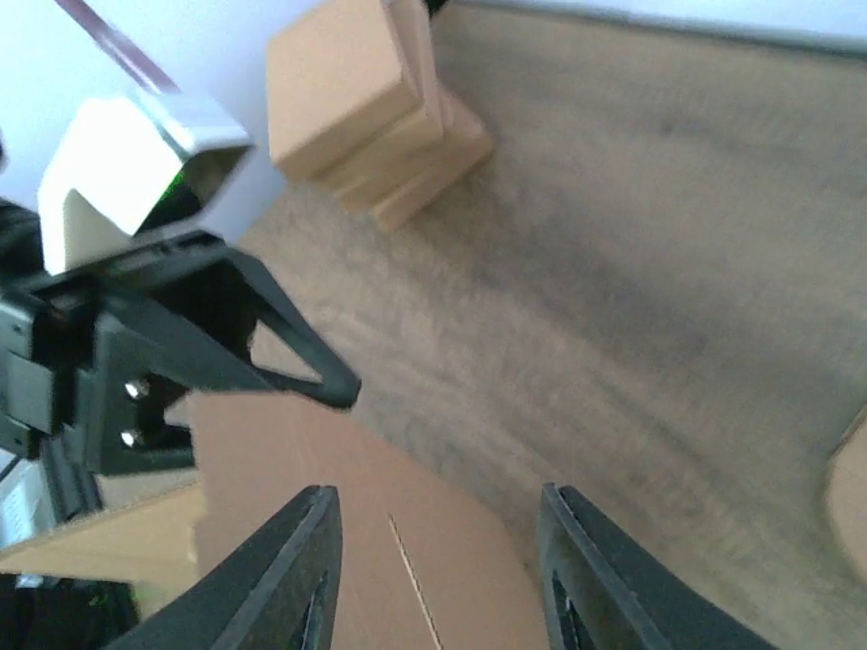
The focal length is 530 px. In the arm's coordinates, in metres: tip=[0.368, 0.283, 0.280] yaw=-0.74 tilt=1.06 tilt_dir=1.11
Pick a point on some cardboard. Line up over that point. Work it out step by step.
Cardboard: pixel (342, 81)
Going straight down, the gripper lands at: (639, 608)
Error right in the image ≈ -0.148 m
Error up in the image ≈ 0.385 m
Image right, in the arm's axes = (cos(yaw), sin(yaw)) = (cos(-0.74), sin(-0.74)) = (0.738, -0.674)
Image up, in the arm's axes = (-sin(yaw), cos(yaw)) = (0.674, 0.738)
Move = error right × image right + error up × image up = -0.148 × (0.738, -0.674) + 0.385 × (0.674, 0.738) = (0.150, 0.384) m
Goal = tip + move = (0.368, 0.283) + (0.150, 0.384) = (0.518, 0.667) m
Distance to move = √(0.150² + 0.384²) = 0.412 m
Lined up to begin with (within 0.02 m)? 0.412 ≥ 0.02, so no
